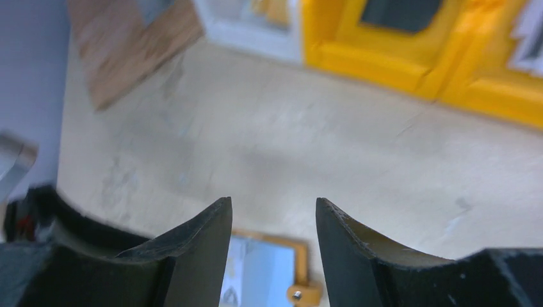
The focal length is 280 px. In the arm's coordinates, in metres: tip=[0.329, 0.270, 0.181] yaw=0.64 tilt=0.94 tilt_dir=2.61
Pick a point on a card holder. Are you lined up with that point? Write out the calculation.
Card holder: pixel (301, 256)
Going straight down, the gripper lands at: (347, 185)
Error right in the image ≈ -0.050 m
Error up in the image ≈ -0.080 m
Image right, in the arm's axes = (cos(yaw), sin(yaw)) = (cos(0.64), sin(0.64)) = (0.802, 0.597)
Image up, in the arm's axes = (-sin(yaw), cos(yaw)) = (-0.597, 0.802)
Move = error right × image right + error up × image up = -0.050 × (0.802, 0.597) + (-0.080) × (-0.597, 0.802) = (0.008, -0.094) m
Target = tip + move = (0.329, 0.270) + (0.008, -0.094) = (0.337, 0.176) m
Length of the move = √(0.008² + (-0.094)²) = 0.094 m
Lined up (within 0.02 m)? 0.094 ≥ 0.02, so no
